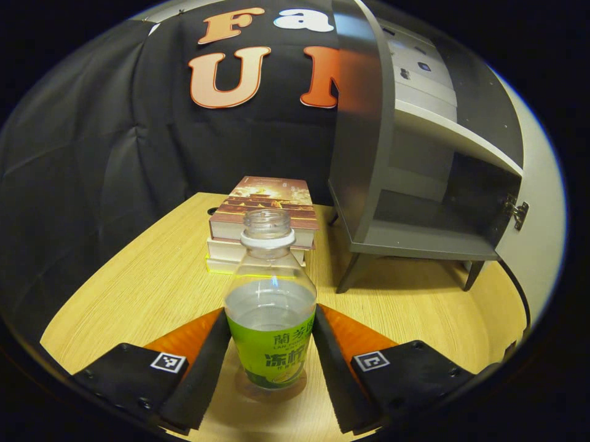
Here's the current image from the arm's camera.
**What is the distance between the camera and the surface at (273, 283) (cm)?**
11.3 centimetres

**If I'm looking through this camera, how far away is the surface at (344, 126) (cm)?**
35.3 centimetres

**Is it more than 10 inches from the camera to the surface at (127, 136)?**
Yes

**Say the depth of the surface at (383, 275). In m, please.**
0.366 metres

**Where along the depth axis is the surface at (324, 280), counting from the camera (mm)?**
347 millimetres

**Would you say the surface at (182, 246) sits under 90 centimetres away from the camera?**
Yes

